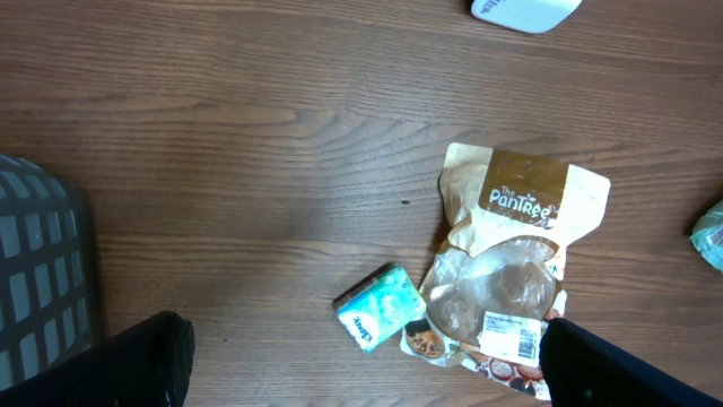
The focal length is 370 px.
Question: How far does the TCP still need to travel forward to reach the level of the teal packet near (382, 303)? (Unit: centimeters) No need to be exact.
Answer: 20

Question: Teleop check — nudging the hand 6 cm forward, would it still be short of the grey gridded bin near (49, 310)?
Answer: Yes.

Question: lateral offset of the teal packet near (382, 303) from the end effector's fingertips. (Unit: centimeters) No need to be exact. Positive means right.
Answer: +2

Question: If you want to line up with the grey gridded bin, is it a left or a right move?
Answer: left

